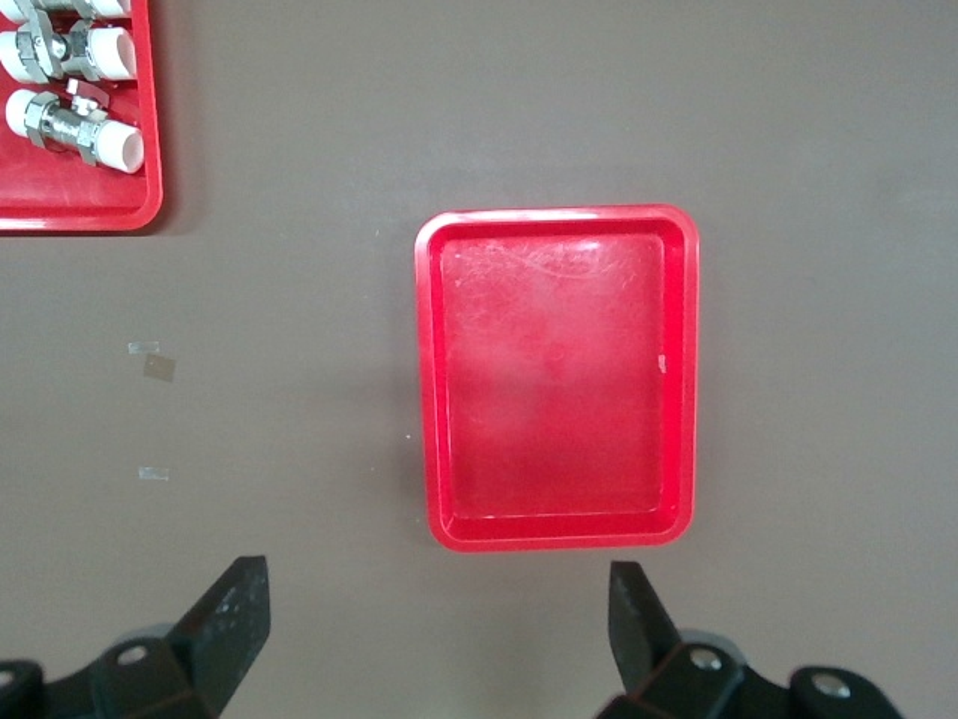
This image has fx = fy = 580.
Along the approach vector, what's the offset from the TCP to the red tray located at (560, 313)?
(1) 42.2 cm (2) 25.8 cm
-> 1
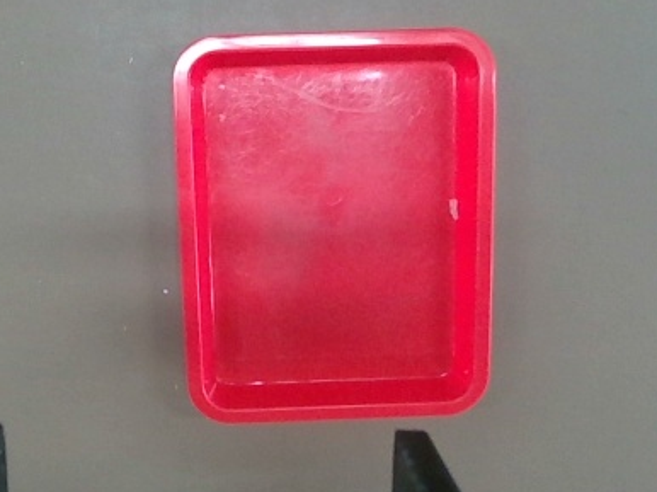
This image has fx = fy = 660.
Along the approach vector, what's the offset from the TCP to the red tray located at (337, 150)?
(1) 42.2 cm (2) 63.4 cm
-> 1
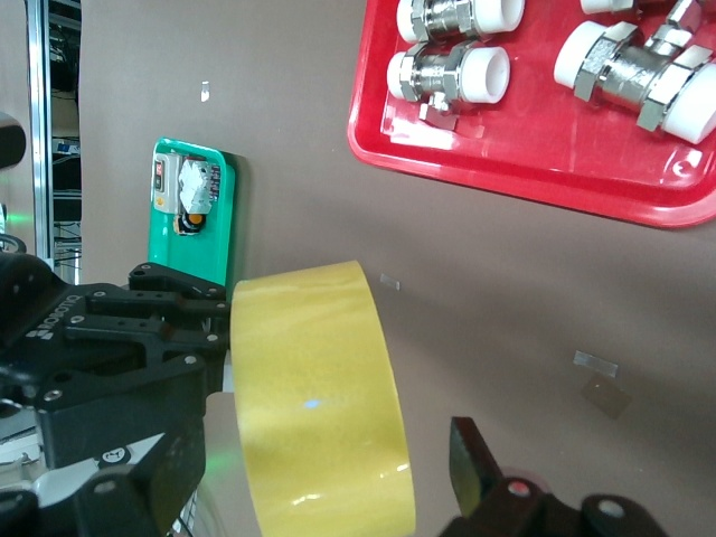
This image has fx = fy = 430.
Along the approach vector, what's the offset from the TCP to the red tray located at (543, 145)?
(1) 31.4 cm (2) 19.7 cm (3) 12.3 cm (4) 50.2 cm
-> 2
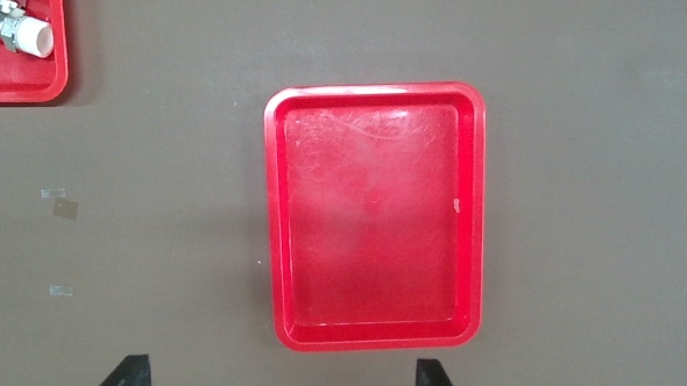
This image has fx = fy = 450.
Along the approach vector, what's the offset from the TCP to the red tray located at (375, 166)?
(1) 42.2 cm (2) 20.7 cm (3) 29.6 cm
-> 1
